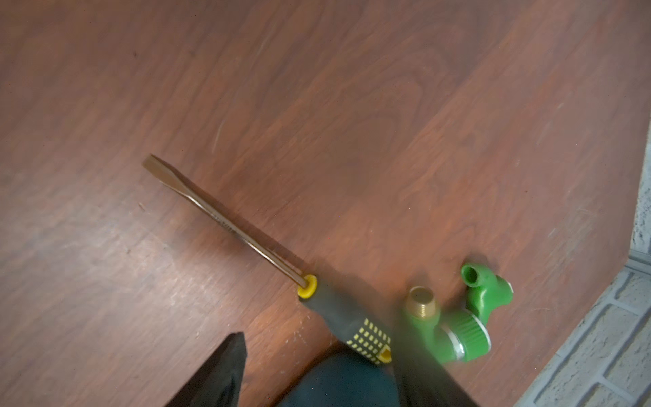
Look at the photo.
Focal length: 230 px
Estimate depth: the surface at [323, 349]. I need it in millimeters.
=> 177 mm from the camera.
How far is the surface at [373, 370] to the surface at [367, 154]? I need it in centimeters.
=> approx 14.7 cm
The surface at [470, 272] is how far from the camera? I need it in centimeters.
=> I'd estimate 21.5 cm.
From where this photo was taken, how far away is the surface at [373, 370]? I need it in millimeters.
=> That's 170 mm.
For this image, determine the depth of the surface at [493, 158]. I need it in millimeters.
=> About 193 mm from the camera.
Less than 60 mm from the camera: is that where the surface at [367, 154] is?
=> no
